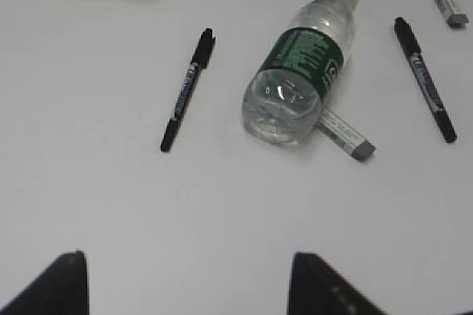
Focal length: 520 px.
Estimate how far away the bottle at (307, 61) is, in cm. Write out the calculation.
Real size ≈ 5.4 cm
Opposite edges: (275, 45), (336, 75)
Size in the image = √((336 − 275)² + (75 − 45)²) = 68 px
Depth = focal length × real size ÷ size in the image = 520 × 5.4 ÷ 68 = 41.3 cm
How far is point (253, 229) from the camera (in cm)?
37.9
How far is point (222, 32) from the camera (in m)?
0.495
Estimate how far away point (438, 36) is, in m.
0.497
